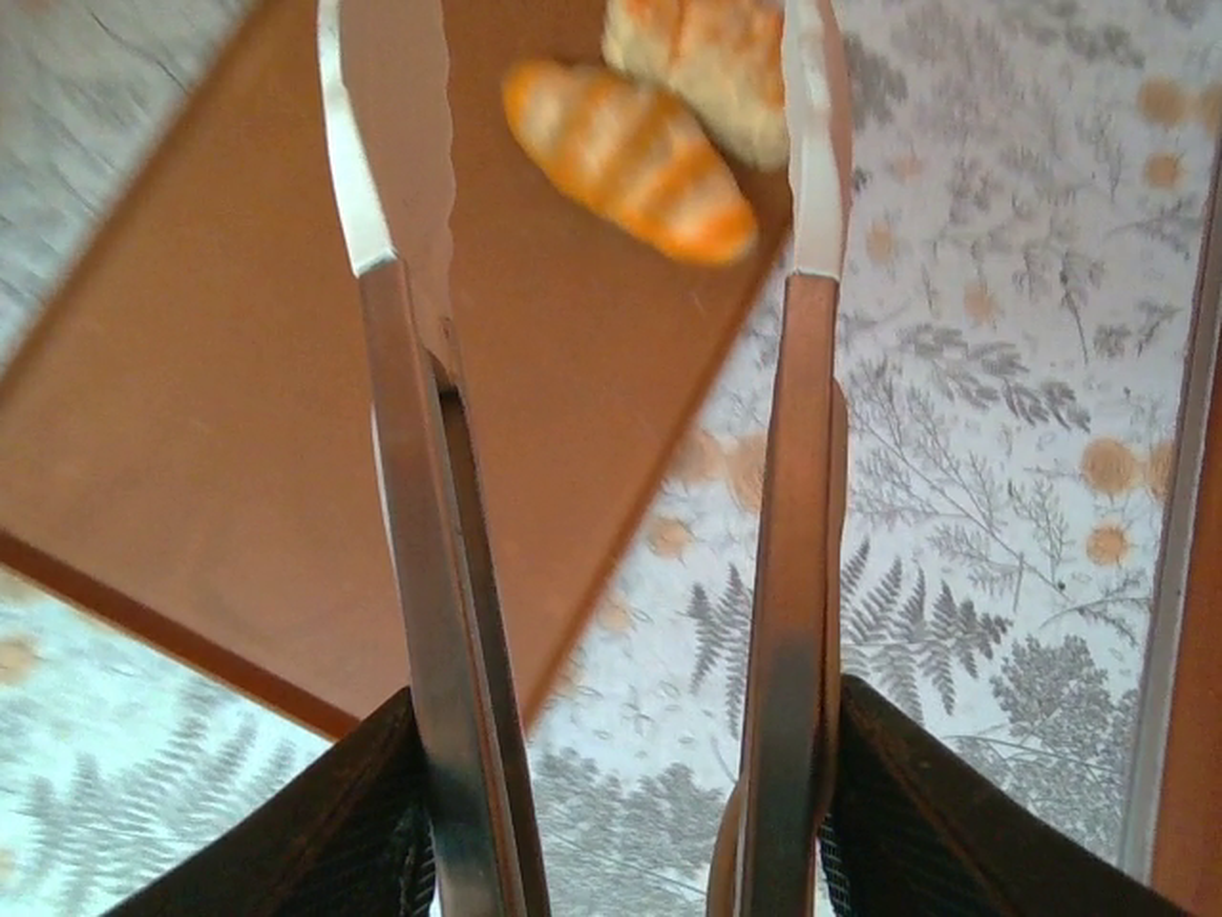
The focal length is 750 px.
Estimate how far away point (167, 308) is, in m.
0.32
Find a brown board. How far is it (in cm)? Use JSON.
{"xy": [188, 459], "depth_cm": 31.8}
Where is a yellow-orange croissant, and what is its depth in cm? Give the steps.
Position in the image: (621, 148)
Endpoints: (506, 79), (756, 226)
Span in the image = sqrt((756 - 506)**2 + (226 - 79)**2) = 290 px
Physical span ~ 12.9 cm
Distance from the camera = focal length * physical span / span in the image = 750 * 12.9 / 290 = 33.4 cm
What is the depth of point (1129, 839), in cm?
34.8
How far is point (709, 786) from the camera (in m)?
0.33
